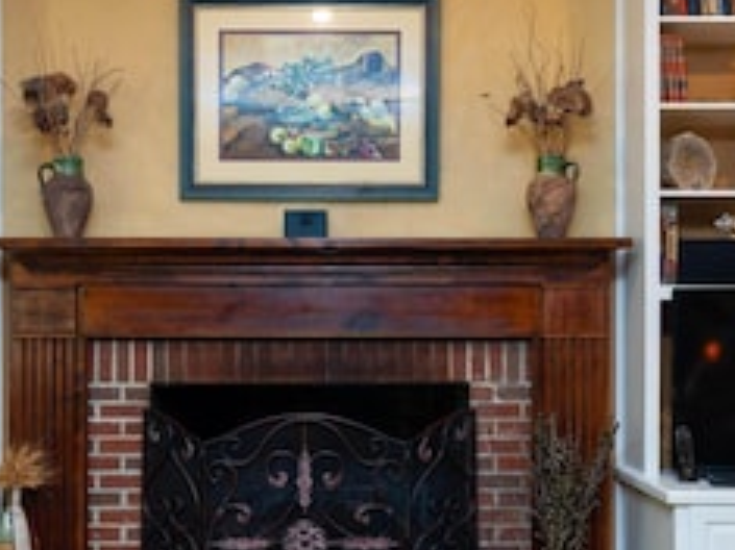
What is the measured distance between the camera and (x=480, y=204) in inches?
142

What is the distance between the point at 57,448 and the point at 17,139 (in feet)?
3.65

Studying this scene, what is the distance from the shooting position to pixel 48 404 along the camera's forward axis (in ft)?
11.2

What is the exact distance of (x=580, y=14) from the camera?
363 centimetres

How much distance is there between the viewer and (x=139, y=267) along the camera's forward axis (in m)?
3.41

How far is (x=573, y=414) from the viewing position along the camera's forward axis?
346 centimetres

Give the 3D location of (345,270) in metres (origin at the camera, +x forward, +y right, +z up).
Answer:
(3.43, -0.08, 0.01)

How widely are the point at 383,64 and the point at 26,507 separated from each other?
6.57 feet

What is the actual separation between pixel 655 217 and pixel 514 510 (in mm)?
1119

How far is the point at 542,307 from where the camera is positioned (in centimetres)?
346

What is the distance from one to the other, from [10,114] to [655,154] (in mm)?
2234

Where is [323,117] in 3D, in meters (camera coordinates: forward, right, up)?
(3.58, -0.16, 0.56)

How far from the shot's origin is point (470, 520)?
3357 millimetres

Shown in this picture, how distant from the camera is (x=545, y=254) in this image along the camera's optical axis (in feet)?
11.2

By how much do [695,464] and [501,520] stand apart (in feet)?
2.34

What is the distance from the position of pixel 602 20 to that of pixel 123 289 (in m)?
1.94

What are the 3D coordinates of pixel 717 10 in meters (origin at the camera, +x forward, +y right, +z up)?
(3.40, 1.16, 0.87)

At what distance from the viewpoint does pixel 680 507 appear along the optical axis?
9.85 feet
